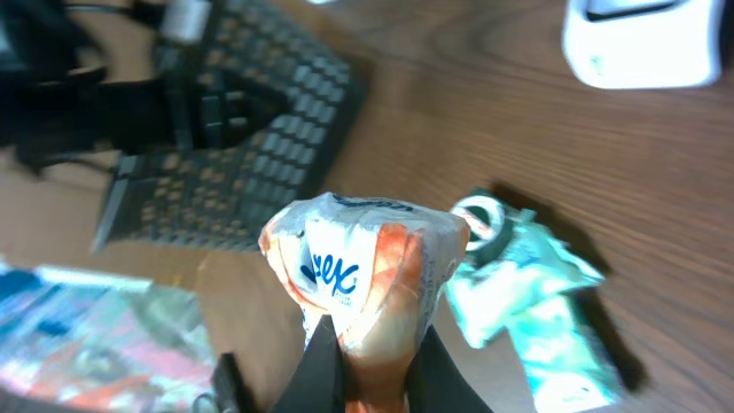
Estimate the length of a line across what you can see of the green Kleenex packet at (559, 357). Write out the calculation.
Physical size ≈ 5.5 cm
Endpoints: (525, 370), (601, 343)
Apparent size = sqrt((601 - 525)^2 + (370 - 343)^2) = 81 px
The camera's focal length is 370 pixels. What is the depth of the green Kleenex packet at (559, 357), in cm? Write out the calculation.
Depth = focal length * physical size / apparent size = 370 * 5.5 / 81 = 25.1 cm
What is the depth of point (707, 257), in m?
0.24
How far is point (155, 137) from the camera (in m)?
0.31
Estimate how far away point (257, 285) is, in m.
0.71
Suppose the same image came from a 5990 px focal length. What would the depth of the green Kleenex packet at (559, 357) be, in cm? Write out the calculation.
Depth = focal length * physical size / apparent size = 5990 * 5.5 / 81 = 406.7 cm
